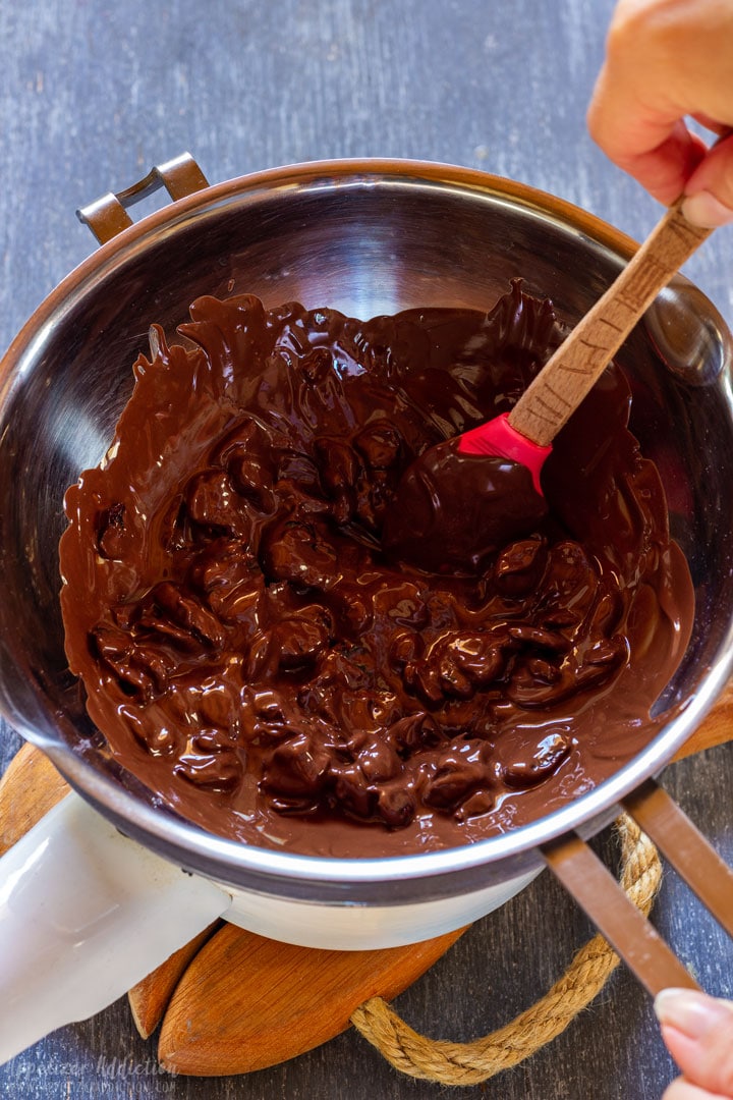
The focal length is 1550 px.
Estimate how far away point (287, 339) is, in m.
0.467
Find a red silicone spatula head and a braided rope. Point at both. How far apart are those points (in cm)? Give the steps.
Red silicone spatula head: at (506, 445), depth ≈ 44.9 cm
Braided rope: at (534, 1016), depth ≈ 44.9 cm
Offset across the image ≈ 16.5 cm
Depth offset = 44.9 - 44.9 = 0.0 cm
Total distance = √(offset across the image² + depth offset²) = √(16.5² + 0.0²) = 16.5 cm
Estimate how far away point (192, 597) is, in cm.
45.1
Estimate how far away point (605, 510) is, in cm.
45.9
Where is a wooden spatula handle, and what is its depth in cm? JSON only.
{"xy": [604, 330], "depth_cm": 41.0}
